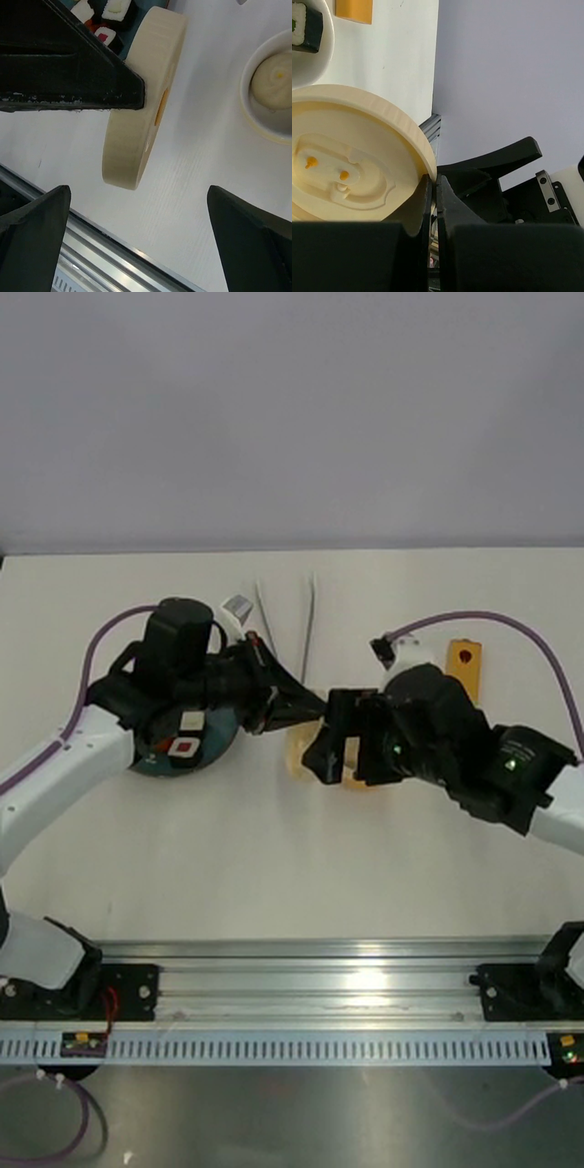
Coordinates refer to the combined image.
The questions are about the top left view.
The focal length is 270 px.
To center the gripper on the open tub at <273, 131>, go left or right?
right

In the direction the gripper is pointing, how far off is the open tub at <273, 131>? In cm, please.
10.4 centimeters

